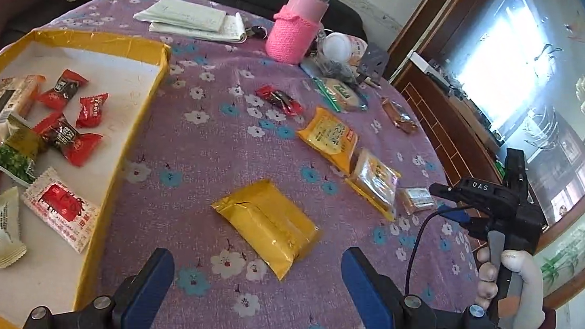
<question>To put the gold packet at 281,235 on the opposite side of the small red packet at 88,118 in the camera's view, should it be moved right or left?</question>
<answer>left</answer>
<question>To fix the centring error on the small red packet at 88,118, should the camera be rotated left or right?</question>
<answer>left</answer>
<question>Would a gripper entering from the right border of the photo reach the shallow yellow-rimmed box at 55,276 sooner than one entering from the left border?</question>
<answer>no</answer>
